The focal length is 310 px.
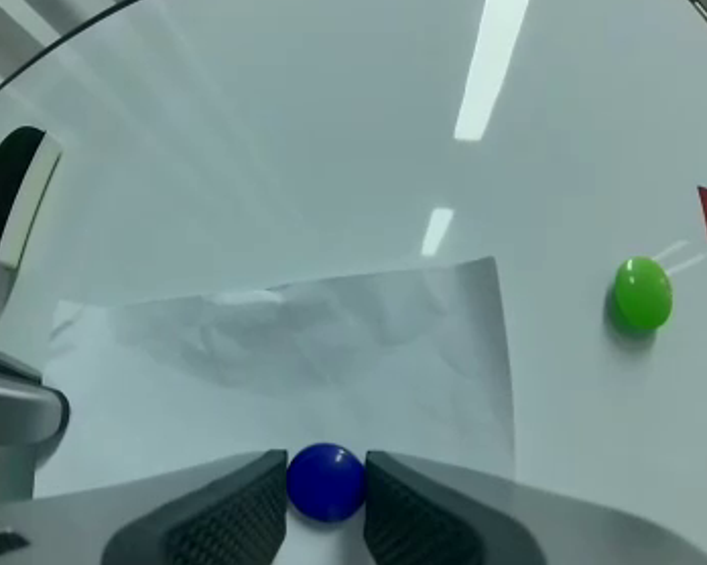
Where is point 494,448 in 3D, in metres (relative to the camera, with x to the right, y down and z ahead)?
(0.053, 0.060, 0.100)

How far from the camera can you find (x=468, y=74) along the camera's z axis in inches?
5.76

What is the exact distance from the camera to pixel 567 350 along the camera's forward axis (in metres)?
0.11

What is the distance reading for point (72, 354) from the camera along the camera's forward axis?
12.4 centimetres

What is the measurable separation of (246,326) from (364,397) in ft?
0.18

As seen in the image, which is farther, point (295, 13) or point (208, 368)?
point (295, 13)

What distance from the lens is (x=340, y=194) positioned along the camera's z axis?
0.13 m

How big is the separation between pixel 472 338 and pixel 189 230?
137 millimetres

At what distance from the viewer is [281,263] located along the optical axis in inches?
5.06

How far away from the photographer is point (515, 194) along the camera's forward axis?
125 millimetres

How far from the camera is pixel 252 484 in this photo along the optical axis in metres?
0.08

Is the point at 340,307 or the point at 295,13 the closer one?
the point at 340,307

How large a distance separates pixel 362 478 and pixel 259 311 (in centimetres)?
7.8

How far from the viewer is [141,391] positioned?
0.12 metres

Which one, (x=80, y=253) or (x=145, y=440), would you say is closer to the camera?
(x=145, y=440)

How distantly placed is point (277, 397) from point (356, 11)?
0.24 meters

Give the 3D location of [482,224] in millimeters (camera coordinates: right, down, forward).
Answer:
(54, -24, 123)

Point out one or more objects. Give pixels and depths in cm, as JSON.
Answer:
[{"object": "round blue magnet", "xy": [328, 482], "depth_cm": 10.0}, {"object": "paper", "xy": [319, 352], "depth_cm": 11.7}]
